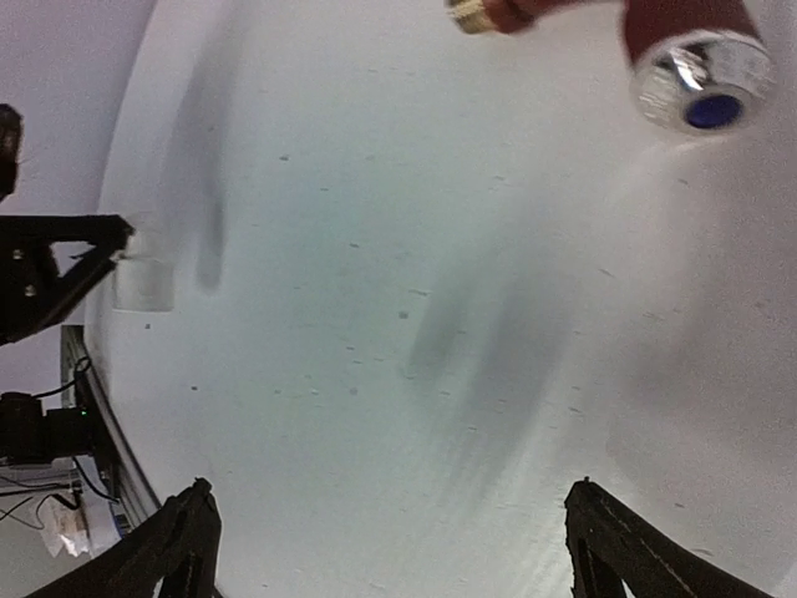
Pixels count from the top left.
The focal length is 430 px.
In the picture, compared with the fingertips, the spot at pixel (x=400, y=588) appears lower.
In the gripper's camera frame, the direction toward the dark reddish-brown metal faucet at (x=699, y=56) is up.
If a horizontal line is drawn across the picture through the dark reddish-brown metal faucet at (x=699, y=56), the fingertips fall below it.
